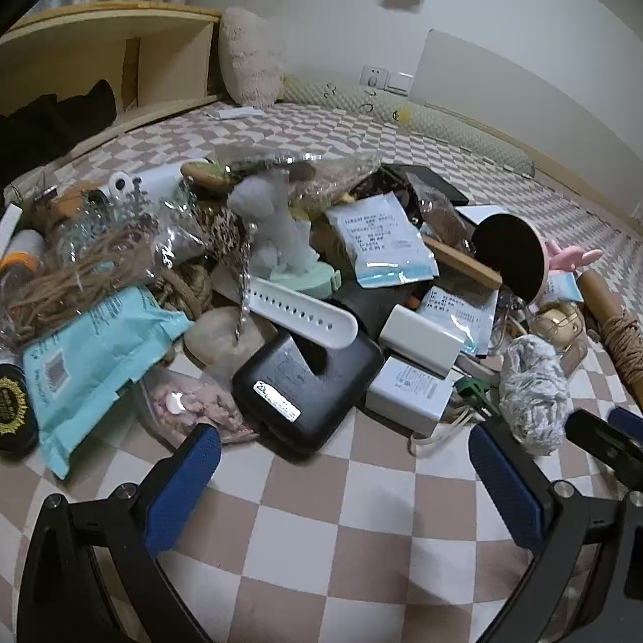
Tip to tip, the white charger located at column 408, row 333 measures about 48mm.
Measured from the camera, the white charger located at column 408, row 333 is 182mm away.
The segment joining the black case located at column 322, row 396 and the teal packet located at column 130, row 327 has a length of 100mm.
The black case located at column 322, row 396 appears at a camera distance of 152mm.
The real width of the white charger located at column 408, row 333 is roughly 27mm.
